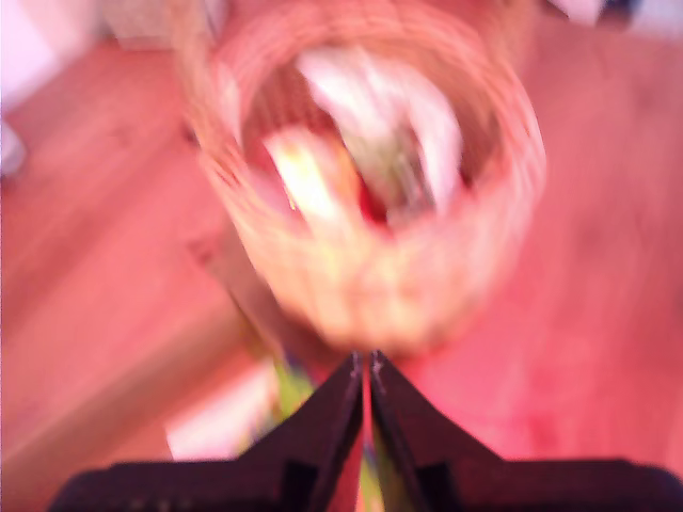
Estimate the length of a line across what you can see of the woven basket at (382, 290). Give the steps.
True size ≈ 17.4 cm
Opposite edges: (230, 215), (534, 116)
Size in pixels = √((534 − 230)² + (215 − 116)²) = 320 px
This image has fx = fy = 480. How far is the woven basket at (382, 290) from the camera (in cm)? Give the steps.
Depth = focal length × true size / size in pixels = 480 × 17.4 / 320 = 26.1 cm
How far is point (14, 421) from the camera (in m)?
0.325
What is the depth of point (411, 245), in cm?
22.5
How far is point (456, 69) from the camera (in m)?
0.311
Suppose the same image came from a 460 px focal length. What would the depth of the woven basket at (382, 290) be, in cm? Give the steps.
Depth = focal length × true size / size in pixels = 460 × 17.4 / 320 = 25.0 cm
